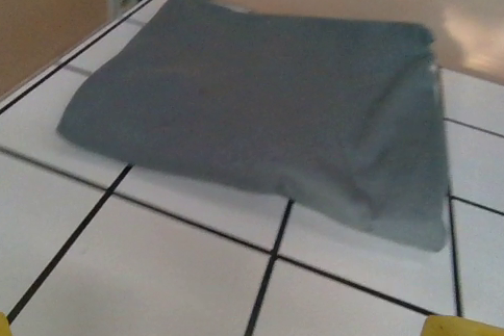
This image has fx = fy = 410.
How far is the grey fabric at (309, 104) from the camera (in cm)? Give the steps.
True size ≈ 22.7 cm
Edge pixels: (124, 50), (444, 144)
Size in pixels = sqrt((444 - 124)^2 + (144 - 50)^2) = 334 px
Depth = focal length * true size / size in pixels = 410 * 22.7 / 334 = 27.9 cm
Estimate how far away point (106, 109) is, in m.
0.252
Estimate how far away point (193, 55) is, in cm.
31.6
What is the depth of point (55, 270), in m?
0.198
